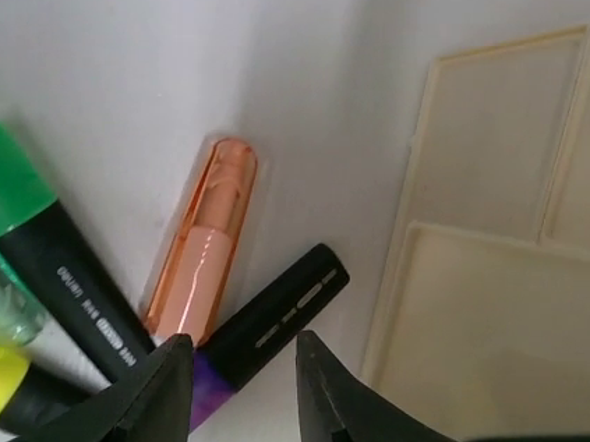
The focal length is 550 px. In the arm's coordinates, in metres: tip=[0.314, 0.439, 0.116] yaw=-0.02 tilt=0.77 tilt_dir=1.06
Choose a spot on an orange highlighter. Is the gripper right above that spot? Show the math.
Orange highlighter: at (187, 293)
Going straight down, the gripper lands at: (172, 287)
Offset right in the image ≈ 0.005 m
Offset up in the image ≈ -0.003 m
Image right, in the arm's axes = (cos(yaw), sin(yaw)) = (cos(-0.02), sin(-0.02)) = (1.000, -0.020)
Image up, in the arm's axes = (-sin(yaw), cos(yaw)) = (0.020, 1.000)
Move = offset right * image right + offset up * image up = 0.005 * (1.000, -0.020) + (-0.003) * (0.020, 1.000) = (0.005, -0.003) m
Target = tip + move = (0.314, 0.439) + (0.005, -0.003) = (0.319, 0.436) m
Distance to move = sqrt(0.005^2 + (-0.003)^2) = 0.006 m
Lined up (within 0.02 m)? 0.006 < 0.02, so yes
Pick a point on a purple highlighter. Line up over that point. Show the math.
Purple highlighter: at (250, 339)
Going straight down, the gripper lands at: (172, 287)
Offset right in the image ≈ 0.032 m
Offset up in the image ≈ -0.025 m
Image right, in the arm's axes = (cos(yaw), sin(yaw)) = (cos(-0.02), sin(-0.02)) = (1.000, -0.020)
Image up, in the arm's axes = (-sin(yaw), cos(yaw)) = (0.020, 1.000)
Move = offset right * image right + offset up * image up = 0.032 * (1.000, -0.020) + (-0.025) * (0.020, 1.000) = (0.032, -0.026) m
Target = tip + move = (0.314, 0.439) + (0.032, -0.026) = (0.346, 0.413) m
Distance to move = sqrt(0.032^2 + (-0.026)^2) = 0.041 m
Already lined up (within 0.02 m)? 0.041 >= 0.02, so no
